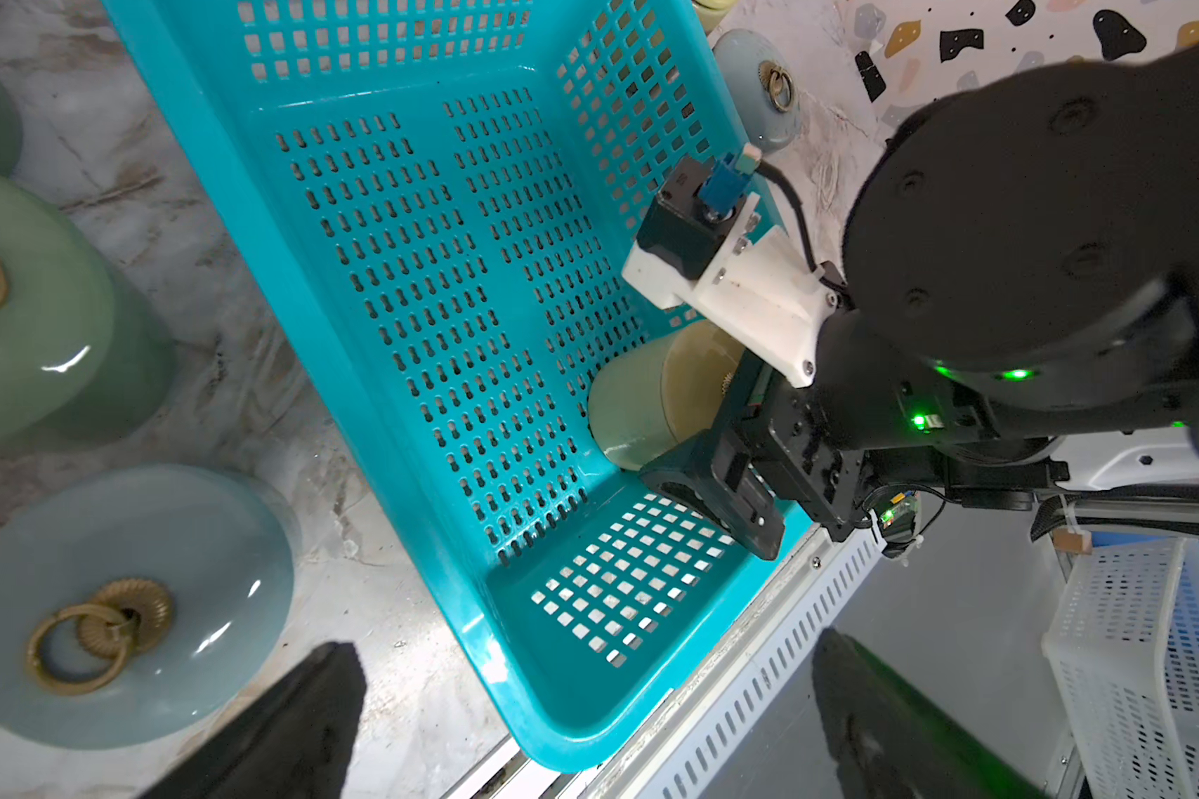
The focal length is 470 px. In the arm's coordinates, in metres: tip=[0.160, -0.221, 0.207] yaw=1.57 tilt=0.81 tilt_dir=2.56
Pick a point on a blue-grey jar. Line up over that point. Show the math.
Blue-grey jar: pixel (118, 604)
Spot straight below the gripper: (468, 584)
Gap right in the image ≈ -0.098 m
Gap up in the image ≈ 0.002 m
Image right, in the arm's axes = (cos(yaw), sin(yaw)) = (cos(1.57), sin(1.57)) = (0.001, 1.000)
Image up, in the arm's axes = (-sin(yaw), cos(yaw)) = (-1.000, 0.001)
Move = gap right * image right + gap up * image up = -0.098 * (0.001, 1.000) + 0.002 * (-1.000, 0.001) = (-0.002, -0.098) m
Target = tip + move = (0.160, -0.221) + (-0.002, -0.098) = (0.158, -0.319) m
Length of the move = sqrt((-0.002)^2 + (-0.098)^2) = 0.098 m
Lined up before the move (within 0.02 m)? 0.098 >= 0.02, so no
